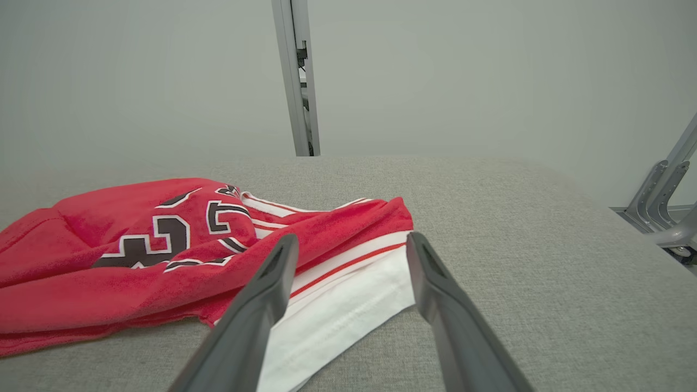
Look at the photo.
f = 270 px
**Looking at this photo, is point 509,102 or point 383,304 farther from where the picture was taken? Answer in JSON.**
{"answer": "point 509,102"}

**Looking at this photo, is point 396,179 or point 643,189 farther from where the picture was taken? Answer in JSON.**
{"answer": "point 643,189"}

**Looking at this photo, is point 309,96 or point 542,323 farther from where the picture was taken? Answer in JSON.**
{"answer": "point 309,96"}

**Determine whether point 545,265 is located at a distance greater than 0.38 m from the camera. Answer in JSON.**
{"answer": false}

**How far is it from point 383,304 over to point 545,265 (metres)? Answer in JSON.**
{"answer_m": 0.151}

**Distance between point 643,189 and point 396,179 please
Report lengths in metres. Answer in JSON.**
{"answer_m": 0.862}

